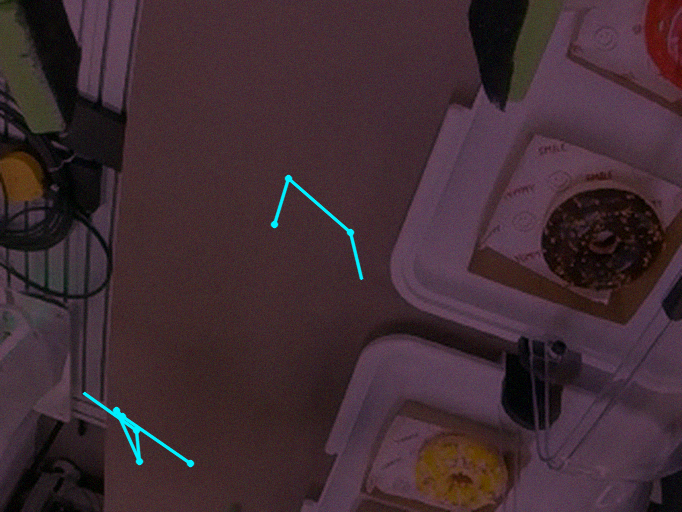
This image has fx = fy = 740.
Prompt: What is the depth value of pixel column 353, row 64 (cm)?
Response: Roughly 54.1cm.

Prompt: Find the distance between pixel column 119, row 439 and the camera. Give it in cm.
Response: Roughly 84.4cm.

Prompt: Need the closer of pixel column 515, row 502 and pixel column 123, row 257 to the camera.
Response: Pixel column 515, row 502.

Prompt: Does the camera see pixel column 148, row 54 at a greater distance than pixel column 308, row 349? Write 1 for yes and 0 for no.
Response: 0

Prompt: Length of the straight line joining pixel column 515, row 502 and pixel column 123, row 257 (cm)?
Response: Roughly 41.6cm.

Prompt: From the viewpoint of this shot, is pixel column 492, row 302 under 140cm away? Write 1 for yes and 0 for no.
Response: 1

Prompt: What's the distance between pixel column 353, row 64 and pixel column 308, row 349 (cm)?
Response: Roughly 28.6cm.

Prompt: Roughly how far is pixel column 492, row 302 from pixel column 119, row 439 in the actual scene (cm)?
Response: Roughly 49.0cm.

